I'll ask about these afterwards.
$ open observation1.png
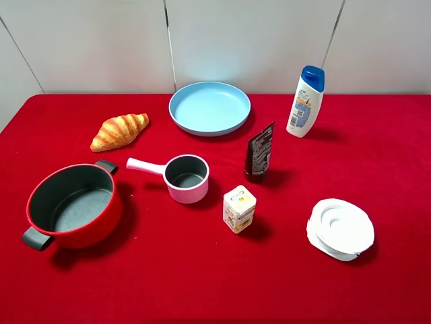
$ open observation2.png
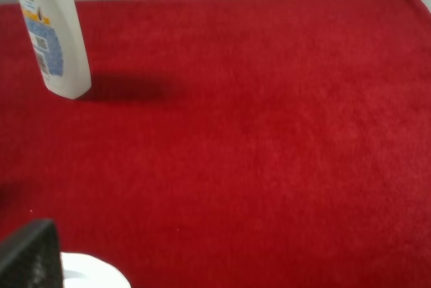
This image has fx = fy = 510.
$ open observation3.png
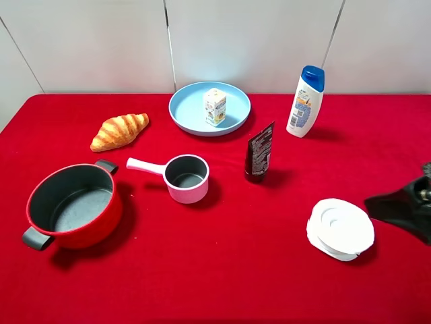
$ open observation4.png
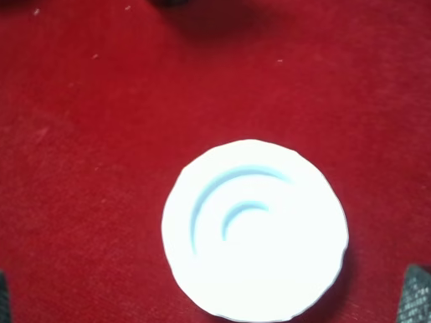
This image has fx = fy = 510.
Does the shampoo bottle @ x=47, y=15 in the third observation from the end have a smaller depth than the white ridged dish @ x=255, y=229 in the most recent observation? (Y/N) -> N
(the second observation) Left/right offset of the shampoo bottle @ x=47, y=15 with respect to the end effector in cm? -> 16.0 centimetres to the left
